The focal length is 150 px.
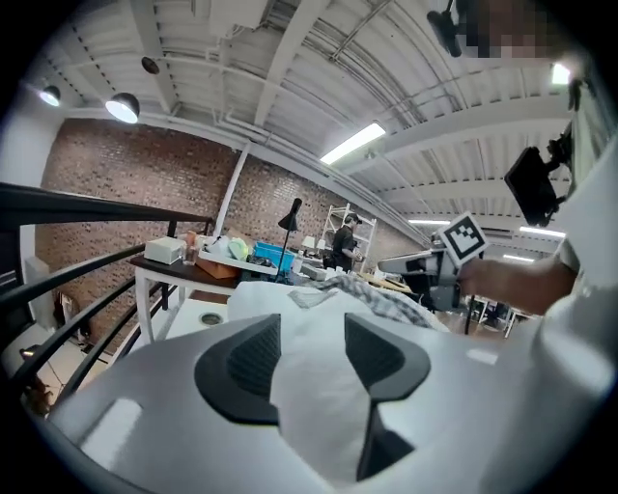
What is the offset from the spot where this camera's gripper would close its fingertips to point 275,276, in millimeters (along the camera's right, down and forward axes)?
(-222, 136, 709)

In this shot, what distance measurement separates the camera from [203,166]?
211.4cm

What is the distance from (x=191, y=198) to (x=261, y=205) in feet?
4.27

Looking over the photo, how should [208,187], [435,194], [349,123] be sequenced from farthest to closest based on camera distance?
[435,194], [208,187], [349,123]

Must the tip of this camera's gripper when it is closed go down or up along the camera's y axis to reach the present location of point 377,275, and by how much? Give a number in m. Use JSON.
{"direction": "down", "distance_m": 0.447}

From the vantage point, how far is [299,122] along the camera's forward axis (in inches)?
81.66

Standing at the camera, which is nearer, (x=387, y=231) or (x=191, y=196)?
(x=191, y=196)

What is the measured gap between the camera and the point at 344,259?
2012 millimetres

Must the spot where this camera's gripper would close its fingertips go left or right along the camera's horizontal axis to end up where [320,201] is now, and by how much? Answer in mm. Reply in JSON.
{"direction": "right", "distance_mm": 161}

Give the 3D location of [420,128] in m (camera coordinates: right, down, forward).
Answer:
(1.438, -1.540, 1.377)

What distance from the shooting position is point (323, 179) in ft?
10.59

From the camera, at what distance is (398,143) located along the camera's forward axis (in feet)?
5.55

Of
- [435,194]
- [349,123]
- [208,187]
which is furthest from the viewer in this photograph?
[435,194]

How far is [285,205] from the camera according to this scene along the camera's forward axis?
2925 mm

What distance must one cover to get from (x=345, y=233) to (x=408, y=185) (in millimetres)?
1754

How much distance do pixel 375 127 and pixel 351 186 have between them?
2.09 metres

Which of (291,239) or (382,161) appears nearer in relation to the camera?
(382,161)

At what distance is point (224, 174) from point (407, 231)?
5.87 metres

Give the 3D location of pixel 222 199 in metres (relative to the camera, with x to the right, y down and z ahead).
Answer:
(-1.651, -0.818, 2.369)

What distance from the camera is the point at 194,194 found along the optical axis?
212.0 cm

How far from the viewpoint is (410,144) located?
1.51 metres

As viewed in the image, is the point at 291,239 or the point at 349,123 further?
the point at 291,239

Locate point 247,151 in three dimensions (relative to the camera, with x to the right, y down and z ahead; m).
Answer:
(-1.209, -1.711, 2.323)

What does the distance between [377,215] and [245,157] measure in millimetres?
3715

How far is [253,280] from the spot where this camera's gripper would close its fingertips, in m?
0.66

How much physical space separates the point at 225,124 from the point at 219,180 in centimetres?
100.5

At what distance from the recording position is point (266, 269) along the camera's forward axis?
0.69 meters
